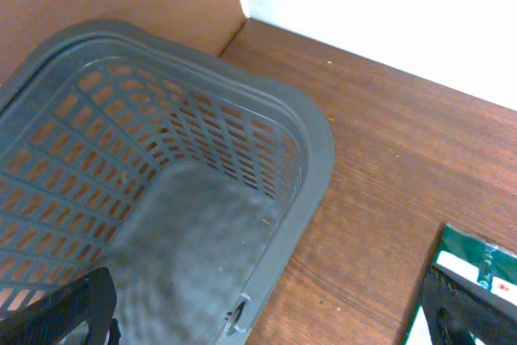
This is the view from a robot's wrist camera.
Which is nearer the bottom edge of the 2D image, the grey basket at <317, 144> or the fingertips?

The fingertips are nearer the bottom of the 2D image than the grey basket at <317, 144>.

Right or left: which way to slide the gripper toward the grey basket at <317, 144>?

Right for the grey basket at <317, 144>.

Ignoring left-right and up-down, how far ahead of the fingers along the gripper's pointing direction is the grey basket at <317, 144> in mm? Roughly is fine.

137 mm from the fingertips.

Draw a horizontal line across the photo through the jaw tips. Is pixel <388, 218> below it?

No.

